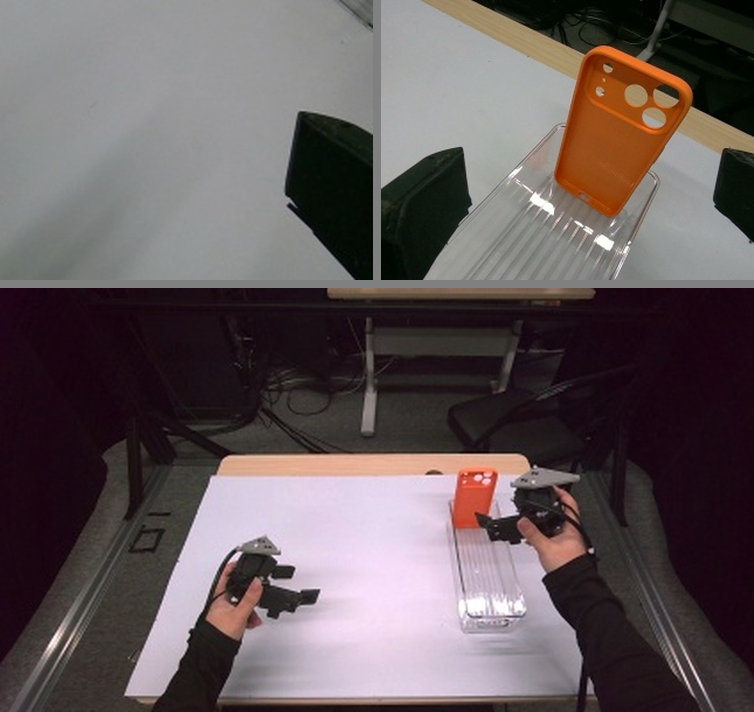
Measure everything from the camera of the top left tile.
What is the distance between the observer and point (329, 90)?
278mm

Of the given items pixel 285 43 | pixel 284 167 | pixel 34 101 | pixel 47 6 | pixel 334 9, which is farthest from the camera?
pixel 334 9

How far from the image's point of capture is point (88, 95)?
196 mm

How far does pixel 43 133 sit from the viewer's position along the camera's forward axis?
177 millimetres

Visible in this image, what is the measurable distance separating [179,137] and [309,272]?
0.09 m

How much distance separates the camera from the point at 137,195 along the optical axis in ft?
0.61

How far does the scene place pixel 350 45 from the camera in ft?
1.02

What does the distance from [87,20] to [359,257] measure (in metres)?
0.18

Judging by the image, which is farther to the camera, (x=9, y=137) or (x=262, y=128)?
(x=262, y=128)

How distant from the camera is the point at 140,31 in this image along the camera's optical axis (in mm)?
230

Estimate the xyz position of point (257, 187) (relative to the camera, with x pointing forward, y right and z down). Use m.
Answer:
(0.219, 0.036, 0.025)

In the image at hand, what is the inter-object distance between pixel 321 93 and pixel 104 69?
0.483 ft

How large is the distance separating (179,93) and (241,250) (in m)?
0.09

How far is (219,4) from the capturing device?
270mm

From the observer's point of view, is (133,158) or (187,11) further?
(187,11)

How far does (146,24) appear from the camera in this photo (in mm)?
234

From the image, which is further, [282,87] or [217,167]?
[282,87]

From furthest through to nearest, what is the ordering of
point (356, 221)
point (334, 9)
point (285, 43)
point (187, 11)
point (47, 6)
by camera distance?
point (334, 9) → point (285, 43) → point (187, 11) → point (47, 6) → point (356, 221)

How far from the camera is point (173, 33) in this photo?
0.24 metres

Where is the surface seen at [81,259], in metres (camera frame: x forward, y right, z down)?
(0.162, -0.045, 0.051)

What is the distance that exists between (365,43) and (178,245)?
0.742 ft

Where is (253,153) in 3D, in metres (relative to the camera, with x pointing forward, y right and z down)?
(0.227, 0.036, 0.007)

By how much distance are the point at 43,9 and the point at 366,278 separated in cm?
19.5
